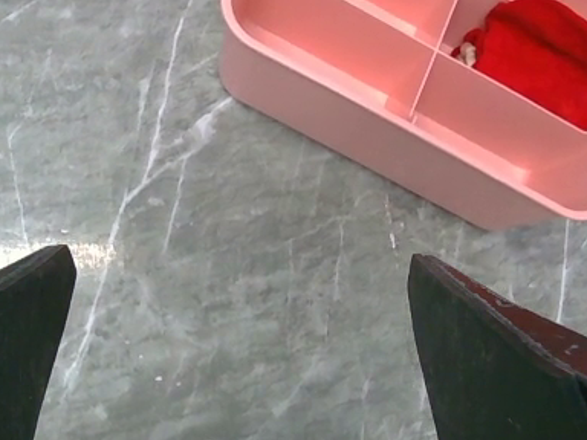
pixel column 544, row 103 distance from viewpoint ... 14.0 in
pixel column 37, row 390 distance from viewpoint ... 5.0 in
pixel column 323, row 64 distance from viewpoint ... 15.3 in
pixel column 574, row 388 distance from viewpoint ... 2.8 in
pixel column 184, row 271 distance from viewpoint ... 13.4 in
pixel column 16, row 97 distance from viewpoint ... 13.2 in
